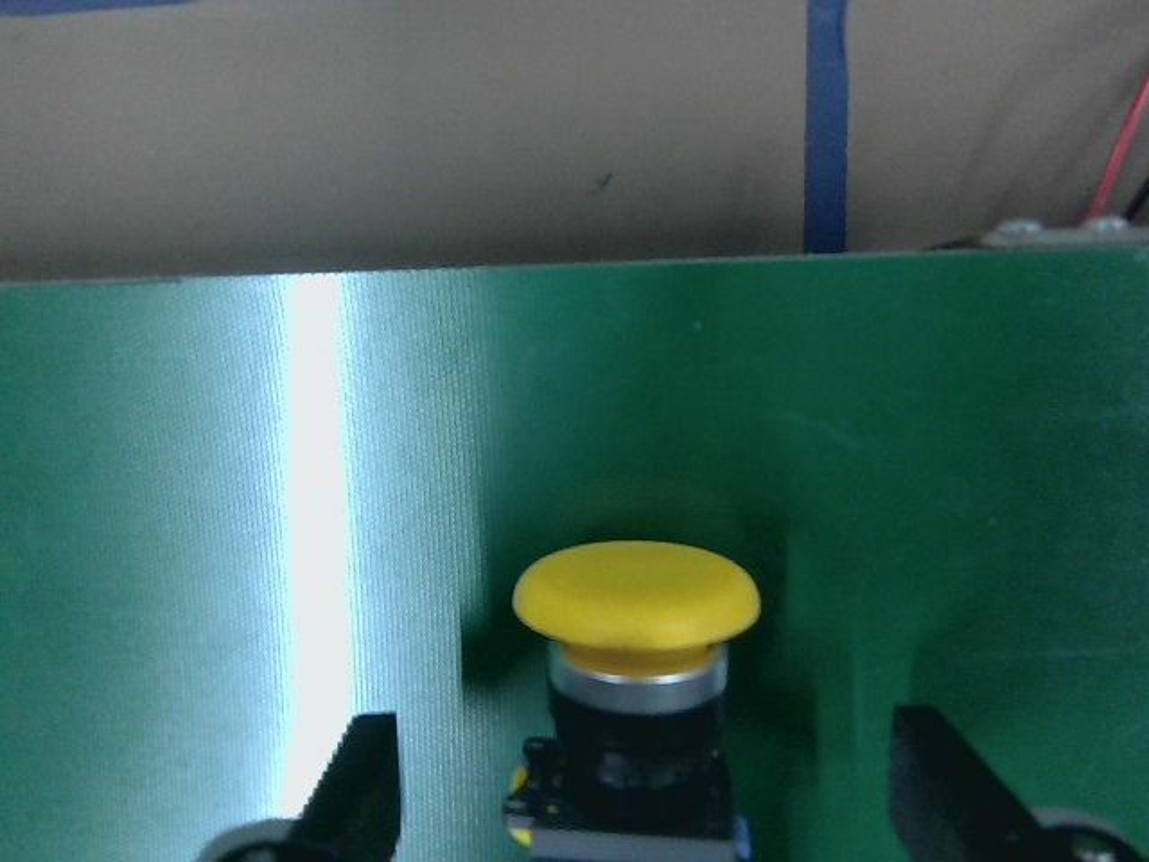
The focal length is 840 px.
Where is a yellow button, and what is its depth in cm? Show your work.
Location: (640, 609)
Opposite edges: (514, 607), (758, 607)
Size in pixels = 758 - 514 = 244 px
Real size ≈ 4.1 cm
Depth = focal length * real size / size in pixels = 840 * 4.1 / 244 = 14.1 cm
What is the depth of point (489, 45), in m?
0.214
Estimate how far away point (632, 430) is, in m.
0.151
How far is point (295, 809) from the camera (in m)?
0.167
